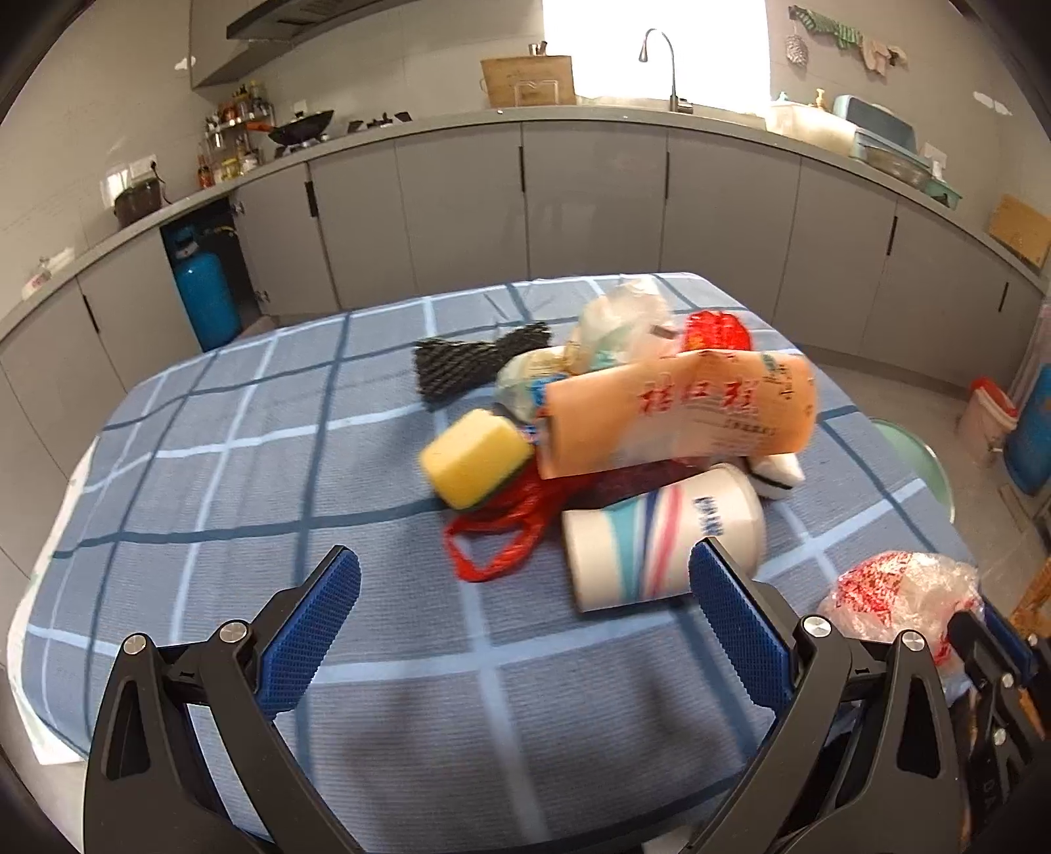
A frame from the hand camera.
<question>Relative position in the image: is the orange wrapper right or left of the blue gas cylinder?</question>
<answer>Right</answer>
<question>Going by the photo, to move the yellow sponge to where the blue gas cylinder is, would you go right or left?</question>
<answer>Left</answer>
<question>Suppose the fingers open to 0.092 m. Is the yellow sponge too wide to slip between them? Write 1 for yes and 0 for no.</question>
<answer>0</answer>
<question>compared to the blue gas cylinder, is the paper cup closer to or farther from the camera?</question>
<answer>Closer</answer>
